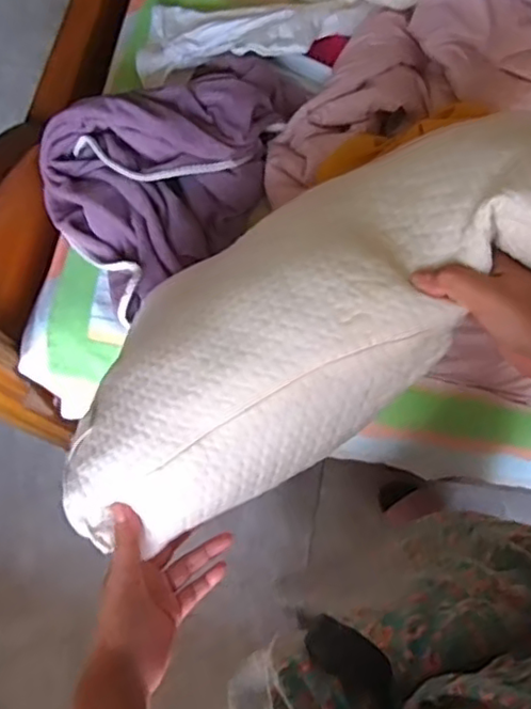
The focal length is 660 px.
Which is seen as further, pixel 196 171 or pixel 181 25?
pixel 181 25

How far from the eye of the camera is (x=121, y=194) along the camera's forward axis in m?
0.852

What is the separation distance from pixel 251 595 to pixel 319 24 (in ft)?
3.491

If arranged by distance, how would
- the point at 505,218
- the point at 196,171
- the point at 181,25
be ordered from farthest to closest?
the point at 181,25, the point at 196,171, the point at 505,218

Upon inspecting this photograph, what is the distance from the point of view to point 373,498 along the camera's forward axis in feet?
4.502

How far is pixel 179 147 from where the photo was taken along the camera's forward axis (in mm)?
835

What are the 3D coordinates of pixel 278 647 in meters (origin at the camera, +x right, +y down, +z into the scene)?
(0.012, 0.222, 0.535)

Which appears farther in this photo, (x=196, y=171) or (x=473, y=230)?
(x=196, y=171)

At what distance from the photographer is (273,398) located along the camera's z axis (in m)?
0.475

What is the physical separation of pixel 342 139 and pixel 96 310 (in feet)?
1.288

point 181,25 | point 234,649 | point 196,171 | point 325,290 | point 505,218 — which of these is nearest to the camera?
point 505,218

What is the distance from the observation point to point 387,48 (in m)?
0.869

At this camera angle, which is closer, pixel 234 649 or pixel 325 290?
pixel 325 290

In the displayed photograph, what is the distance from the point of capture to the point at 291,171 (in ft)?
2.850

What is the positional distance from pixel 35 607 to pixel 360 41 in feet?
3.975

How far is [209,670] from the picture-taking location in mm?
1322

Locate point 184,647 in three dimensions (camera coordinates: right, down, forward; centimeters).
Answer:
(-14.5, 54.2, 132.4)

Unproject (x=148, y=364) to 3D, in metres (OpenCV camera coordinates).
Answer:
(-0.090, 0.006, 0.532)

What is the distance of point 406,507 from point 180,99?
2.994 ft

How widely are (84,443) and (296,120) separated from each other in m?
0.542

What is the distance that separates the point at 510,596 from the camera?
45.6cm

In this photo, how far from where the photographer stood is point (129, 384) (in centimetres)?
54.1

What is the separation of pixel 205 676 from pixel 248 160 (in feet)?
3.171
